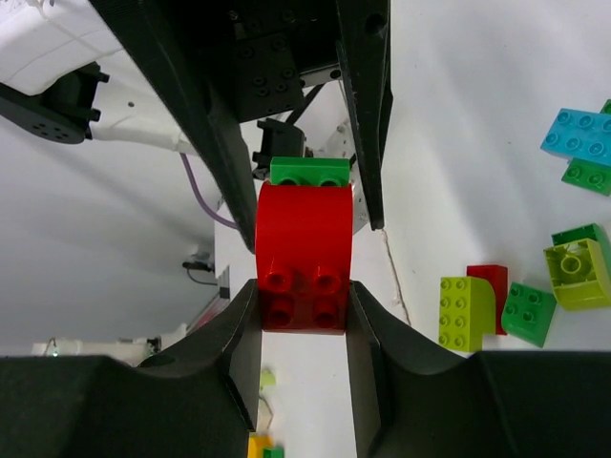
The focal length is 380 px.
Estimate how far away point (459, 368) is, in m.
0.041
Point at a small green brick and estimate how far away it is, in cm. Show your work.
Position in the image: (576, 262)
Edges: (572, 242), (587, 308)
Apparent span = √((587 - 572)² + (308 - 242)²) = 68 px
True span ≈ 4.8 cm
Distance = focal length × true span / apparent span = 380 × 4.8 / 68 = 26.8 cm
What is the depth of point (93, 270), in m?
1.345
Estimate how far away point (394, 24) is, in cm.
57.4
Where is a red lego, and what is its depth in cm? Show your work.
Position in the image: (304, 221)
Edges: (300, 331), (305, 186)
Apparent span = √((305 - 300)² + (331 - 186)²) = 145 px
True span ≈ 5.1 cm
Distance = focal length × true span / apparent span = 380 × 5.1 / 145 = 13.4 cm
